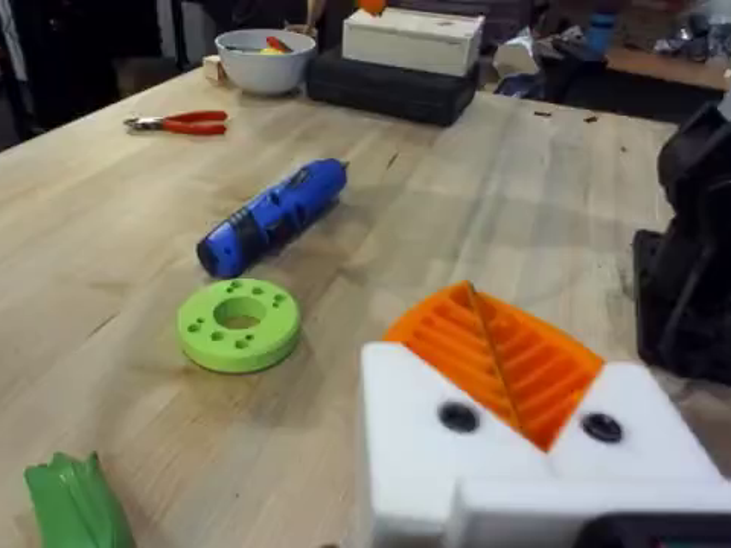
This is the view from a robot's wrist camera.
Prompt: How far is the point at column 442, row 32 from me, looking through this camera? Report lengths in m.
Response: 0.778

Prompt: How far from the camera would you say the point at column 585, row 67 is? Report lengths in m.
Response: 1.431

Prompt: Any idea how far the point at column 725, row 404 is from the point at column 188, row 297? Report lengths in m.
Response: 0.404

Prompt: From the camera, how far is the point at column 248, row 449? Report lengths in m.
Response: 0.333

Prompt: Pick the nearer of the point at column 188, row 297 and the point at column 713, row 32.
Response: point at column 188, row 297

